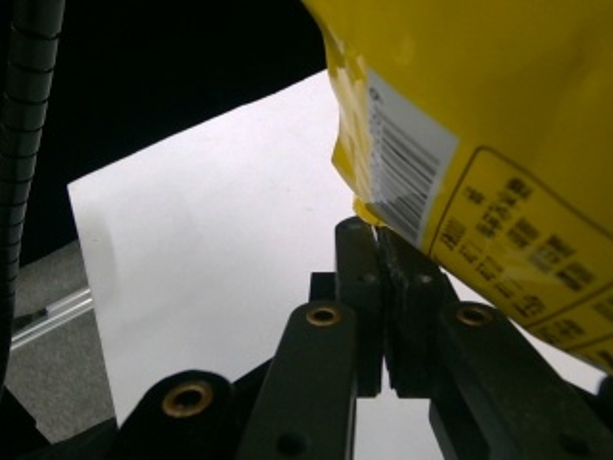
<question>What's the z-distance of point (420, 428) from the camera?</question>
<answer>189 mm</answer>
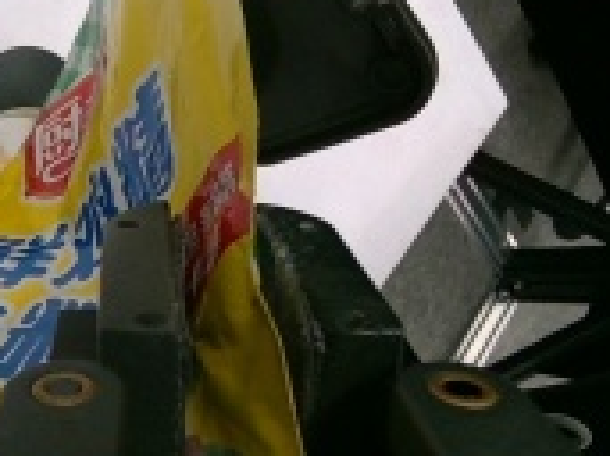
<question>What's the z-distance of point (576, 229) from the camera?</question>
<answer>1525 mm</answer>
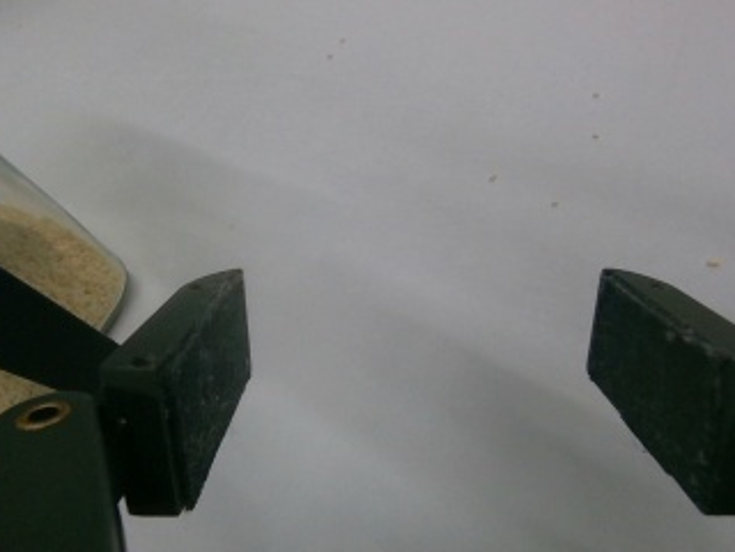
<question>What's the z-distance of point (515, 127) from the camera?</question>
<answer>178 mm</answer>
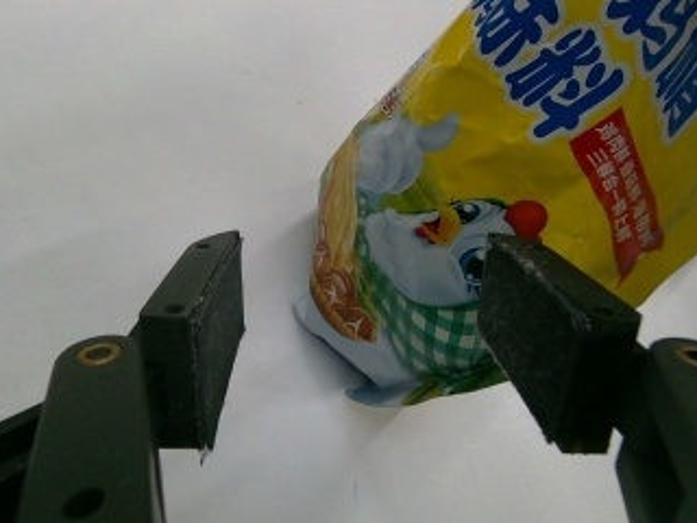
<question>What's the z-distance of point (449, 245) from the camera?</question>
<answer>131 mm</answer>
